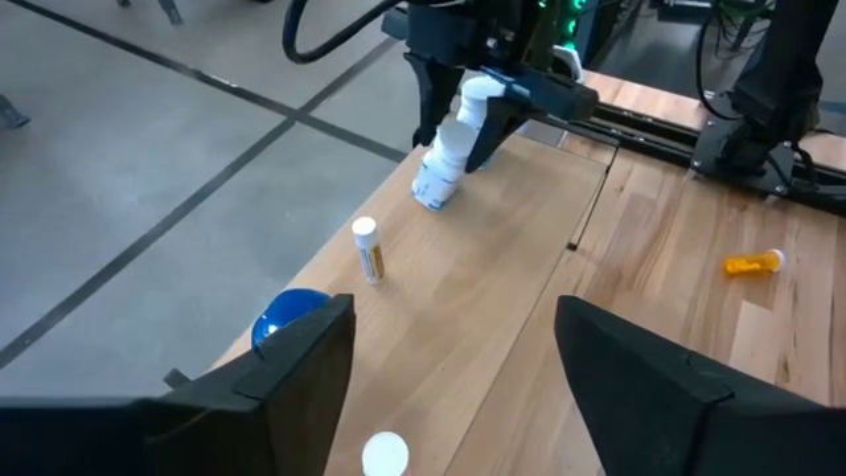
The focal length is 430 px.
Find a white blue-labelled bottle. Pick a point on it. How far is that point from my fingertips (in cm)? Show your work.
Where the fingertips would meet: pixel (465, 316), depth: about 11.0 cm
White blue-labelled bottle: pixel (439, 173), depth: about 40.5 cm
Forward = object depth - fingertip depth = 40.5 - 11.0 = 29.5 cm
Right of the fingertips: about 0.3 cm
Down from the fingertips: about -8.3 cm
Distance = sqrt(forward^2 + right^2 + down^2) = sqrt(29.5^2 + 0.3^2 + (-8.3)^2) = 30.6 cm
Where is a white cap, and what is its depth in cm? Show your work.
Pixel: (386, 448)
Edge pixels: (362, 454), (407, 454)
Size in pixels = 407 - 362 = 45 px
Actual size: about 2.5 cm
Distance = focal length * actual size / size in pixels = 430 * 2.5 / 45 = 23.9 cm
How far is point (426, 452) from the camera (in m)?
0.294
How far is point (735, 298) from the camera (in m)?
0.519
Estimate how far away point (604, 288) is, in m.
0.537
